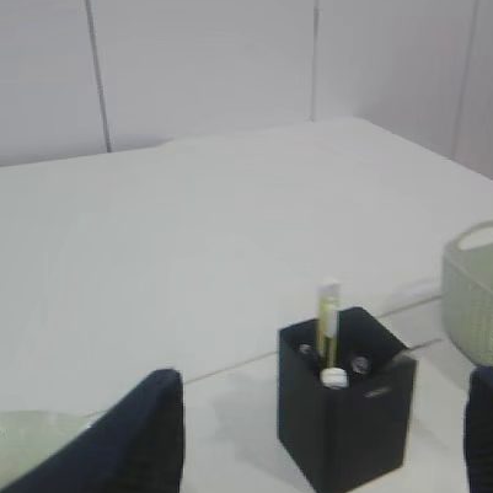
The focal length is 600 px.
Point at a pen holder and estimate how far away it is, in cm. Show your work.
Location: (344, 434)
Opposite edges: (347, 310), (347, 491)
Span in pixels = 491 − 310 = 181 px
Actual span ≈ 12.8 cm
Depth = focal length × actual span ÷ span in pixels = 600 × 12.8 ÷ 181 = 42.4 cm
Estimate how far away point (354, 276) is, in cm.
69.8
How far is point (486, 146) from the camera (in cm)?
144.9
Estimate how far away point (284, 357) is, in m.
0.426
